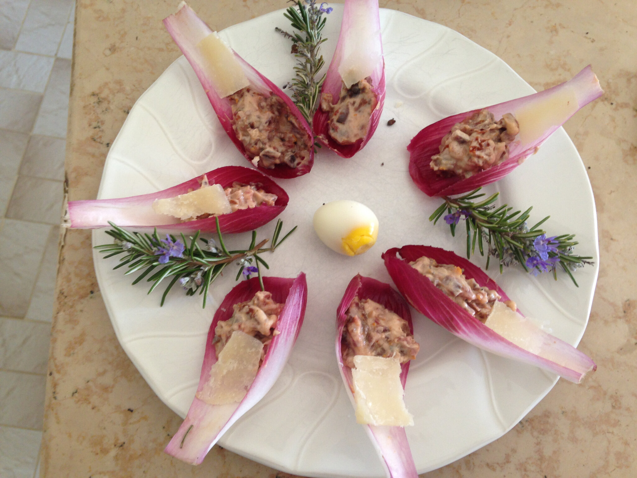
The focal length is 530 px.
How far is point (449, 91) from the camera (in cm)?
30.4
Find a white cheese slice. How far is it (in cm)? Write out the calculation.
Location: (195, 203)
Opposite edges: (153, 209), (227, 199)
Apparent size = sqrt((227 - 153)**2 + (209 - 199)**2) = 75 px
Real size ~ 3.7 cm
Distance from the camera = focal length * real size / apparent size = 530 * 3.7 / 75 = 26.1 cm
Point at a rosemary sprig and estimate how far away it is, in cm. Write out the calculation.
Location: (187, 258)
Opposite edges: (95, 246), (272, 250)
Apparent size = sqrt((272 - 95)**2 + (250 - 246)**2) = 177 px
Real size ~ 8.9 cm
Distance from the camera = focal length * real size / apparent size = 530 * 8.9 / 177 = 26.6 cm
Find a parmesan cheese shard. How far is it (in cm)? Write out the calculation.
Location: (525, 334)
Opposite edges: (491, 311), (574, 366)
Apparent size = sqrt((574 - 491)**2 + (366 - 311)**2) = 100 px
Real size ~ 4.9 cm
Distance from the camera = focal length * real size / apparent size = 530 * 4.9 / 100 = 26.0 cm
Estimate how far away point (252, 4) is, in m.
0.331
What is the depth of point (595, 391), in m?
0.298
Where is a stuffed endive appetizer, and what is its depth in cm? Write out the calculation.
Location: (191, 204)
Opposite edges: (63, 219), (286, 194)
Apparent size = sqrt((286 - 63)**2 + (219 - 194)**2) = 224 px
Real size ~ 11.5 cm
Distance from the camera = focal length * real size / apparent size = 530 * 11.5 / 224 = 27.2 cm
